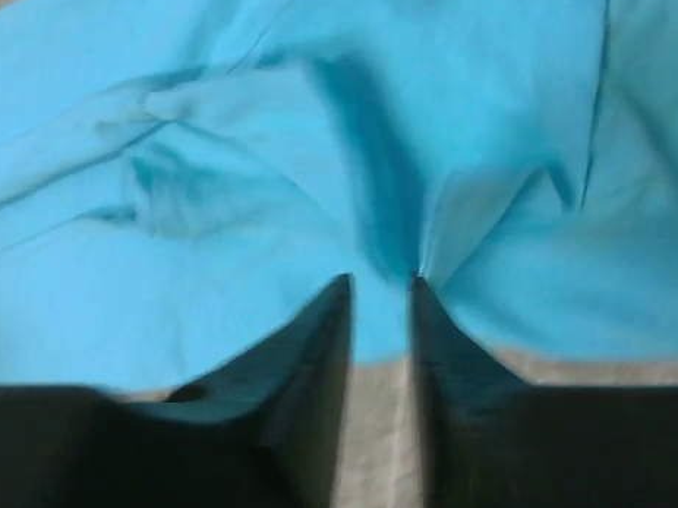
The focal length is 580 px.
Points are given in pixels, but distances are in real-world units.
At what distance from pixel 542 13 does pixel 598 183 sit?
6.2 cm

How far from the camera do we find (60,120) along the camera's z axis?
30.4cm

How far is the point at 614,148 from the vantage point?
179 millimetres

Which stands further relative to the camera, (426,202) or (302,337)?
(426,202)

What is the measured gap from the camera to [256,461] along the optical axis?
7.2 centimetres

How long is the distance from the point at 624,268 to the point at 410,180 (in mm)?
83

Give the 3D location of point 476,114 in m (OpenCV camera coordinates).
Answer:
(0.049, -0.050, 0.201)

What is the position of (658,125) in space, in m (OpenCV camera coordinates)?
(0.106, -0.043, 0.179)

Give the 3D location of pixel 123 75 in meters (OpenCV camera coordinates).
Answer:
(-0.101, -0.084, 0.276)

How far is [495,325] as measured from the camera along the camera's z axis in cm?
22.5

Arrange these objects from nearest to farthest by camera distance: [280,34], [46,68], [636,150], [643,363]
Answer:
[636,150], [643,363], [280,34], [46,68]

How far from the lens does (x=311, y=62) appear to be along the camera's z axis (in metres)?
0.22

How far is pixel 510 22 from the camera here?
0.19 m

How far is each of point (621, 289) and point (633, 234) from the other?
0.02 metres

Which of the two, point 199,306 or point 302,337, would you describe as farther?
point 199,306

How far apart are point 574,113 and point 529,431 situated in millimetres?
167

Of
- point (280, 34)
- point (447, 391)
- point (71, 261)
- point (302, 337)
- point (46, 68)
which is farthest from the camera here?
point (71, 261)

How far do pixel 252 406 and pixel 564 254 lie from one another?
0.523 ft

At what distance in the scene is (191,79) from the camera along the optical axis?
0.25 m

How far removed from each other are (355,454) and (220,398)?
223 mm

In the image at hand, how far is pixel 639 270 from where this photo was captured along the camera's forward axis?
0.627ft

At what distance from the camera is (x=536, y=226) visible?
20.0cm
